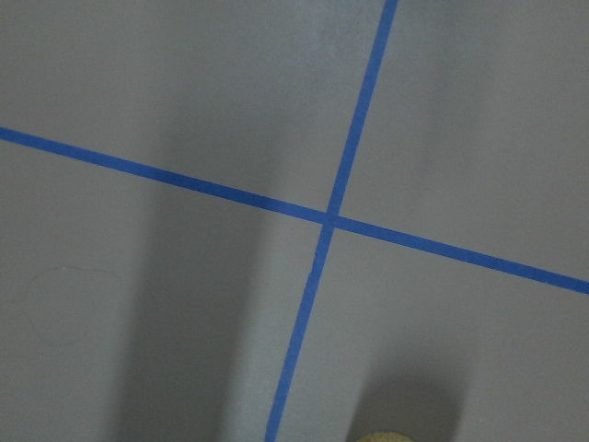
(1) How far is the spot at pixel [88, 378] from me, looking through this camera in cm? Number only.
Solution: 35.5
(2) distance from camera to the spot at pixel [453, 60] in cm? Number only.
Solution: 33.8
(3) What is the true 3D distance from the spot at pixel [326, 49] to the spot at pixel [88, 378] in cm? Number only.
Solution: 33.3
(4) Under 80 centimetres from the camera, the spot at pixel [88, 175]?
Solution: yes
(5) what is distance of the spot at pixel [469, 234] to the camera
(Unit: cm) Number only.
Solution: 34.2
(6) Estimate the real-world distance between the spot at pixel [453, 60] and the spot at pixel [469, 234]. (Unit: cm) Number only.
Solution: 13.9
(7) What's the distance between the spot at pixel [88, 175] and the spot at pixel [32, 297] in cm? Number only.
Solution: 11.3
